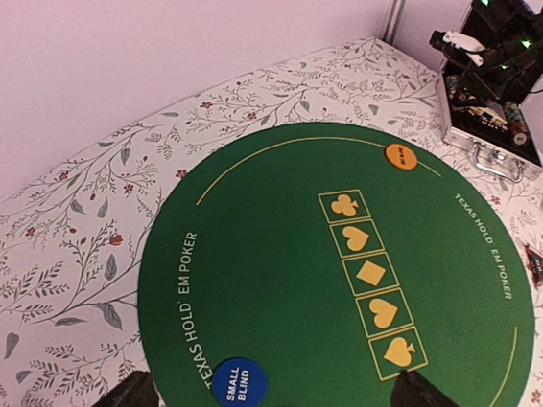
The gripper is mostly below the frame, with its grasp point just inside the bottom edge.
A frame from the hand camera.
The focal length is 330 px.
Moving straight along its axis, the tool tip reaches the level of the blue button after 12.0 cm.
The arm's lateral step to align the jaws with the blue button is 3.1 cm left.
